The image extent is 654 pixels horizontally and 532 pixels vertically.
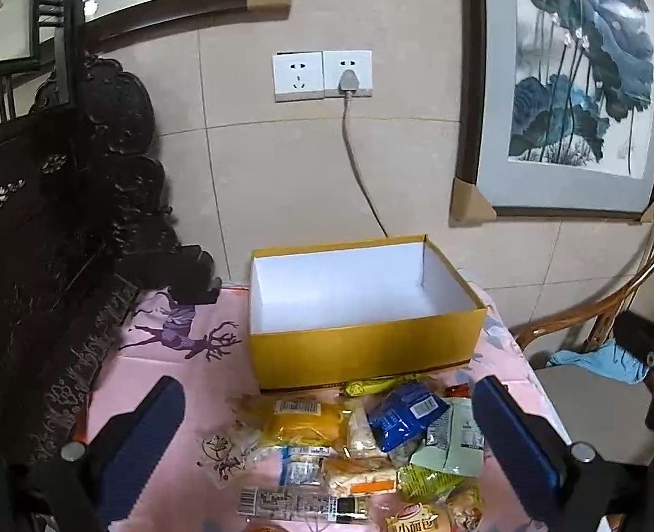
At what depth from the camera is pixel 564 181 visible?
635mm

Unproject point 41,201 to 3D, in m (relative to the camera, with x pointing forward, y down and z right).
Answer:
(0.384, -0.099, -0.421)

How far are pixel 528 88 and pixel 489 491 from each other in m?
0.674

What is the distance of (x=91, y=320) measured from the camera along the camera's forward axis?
47.2 centimetres

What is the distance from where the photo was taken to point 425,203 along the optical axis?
68.4 centimetres

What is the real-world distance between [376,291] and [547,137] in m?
0.487

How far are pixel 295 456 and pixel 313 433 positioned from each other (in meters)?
0.063

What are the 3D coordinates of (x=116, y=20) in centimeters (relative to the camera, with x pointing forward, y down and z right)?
(41.3, -42.9, -36.3)

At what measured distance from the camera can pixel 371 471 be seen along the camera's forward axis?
33.0 centimetres

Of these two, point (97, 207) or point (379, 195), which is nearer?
point (97, 207)

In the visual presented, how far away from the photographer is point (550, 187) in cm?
64.3

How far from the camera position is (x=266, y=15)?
47.4cm

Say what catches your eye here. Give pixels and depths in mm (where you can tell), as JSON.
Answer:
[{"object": "pink flowered tablecloth", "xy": [167, 372]}, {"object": "open yellow box", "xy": [368, 349], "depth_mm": 446}, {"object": "blue packet", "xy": [408, 415], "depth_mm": 365}, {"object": "wall socket", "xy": [316, 74], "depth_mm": 537}]

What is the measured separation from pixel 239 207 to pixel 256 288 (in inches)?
7.10

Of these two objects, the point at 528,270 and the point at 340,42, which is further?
the point at 528,270

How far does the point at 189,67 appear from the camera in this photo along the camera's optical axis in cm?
50.9

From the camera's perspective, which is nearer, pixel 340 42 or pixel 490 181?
pixel 340 42

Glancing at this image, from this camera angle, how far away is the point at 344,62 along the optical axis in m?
0.527
